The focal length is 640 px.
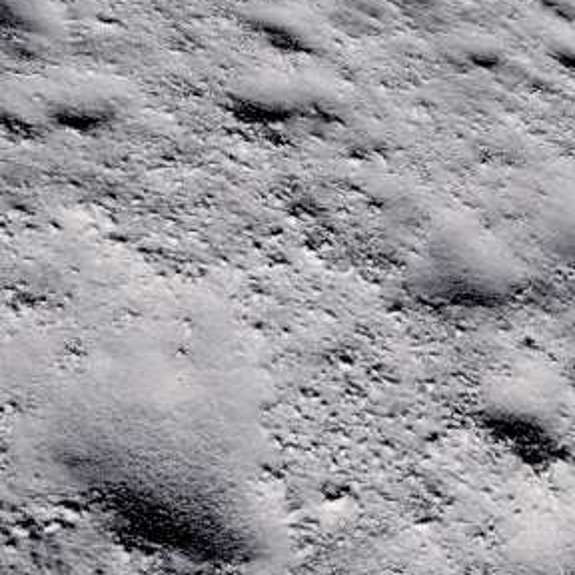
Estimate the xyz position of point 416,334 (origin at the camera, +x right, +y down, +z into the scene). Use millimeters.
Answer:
(970, 336, 4745)

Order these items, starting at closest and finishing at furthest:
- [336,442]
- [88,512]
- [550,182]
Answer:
[88,512] → [336,442] → [550,182]

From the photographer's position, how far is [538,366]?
4.88 m

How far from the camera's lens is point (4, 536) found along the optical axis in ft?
12.1

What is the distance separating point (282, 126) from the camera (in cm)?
538

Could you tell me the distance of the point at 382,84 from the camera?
595 centimetres

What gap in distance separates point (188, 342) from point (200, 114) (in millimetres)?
1935

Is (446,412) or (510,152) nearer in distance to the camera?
(446,412)

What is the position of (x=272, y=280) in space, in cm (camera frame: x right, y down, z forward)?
(-7, -7, 468)

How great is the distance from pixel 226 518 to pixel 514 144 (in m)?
4.25

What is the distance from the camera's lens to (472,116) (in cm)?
607

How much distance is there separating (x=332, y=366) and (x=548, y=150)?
135 inches

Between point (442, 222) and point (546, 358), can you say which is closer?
point (546, 358)

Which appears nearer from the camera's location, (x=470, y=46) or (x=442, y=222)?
(x=442, y=222)

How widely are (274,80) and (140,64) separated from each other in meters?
1.10

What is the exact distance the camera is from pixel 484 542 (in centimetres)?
420

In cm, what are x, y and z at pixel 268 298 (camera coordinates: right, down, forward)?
(-10, 5, 461)

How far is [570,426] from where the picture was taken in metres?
4.71

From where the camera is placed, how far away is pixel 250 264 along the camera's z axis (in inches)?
185

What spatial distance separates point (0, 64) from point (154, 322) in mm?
2335

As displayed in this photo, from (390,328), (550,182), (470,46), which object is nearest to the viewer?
(390,328)

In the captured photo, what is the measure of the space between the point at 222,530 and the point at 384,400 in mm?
1253

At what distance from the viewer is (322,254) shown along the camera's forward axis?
4.88m
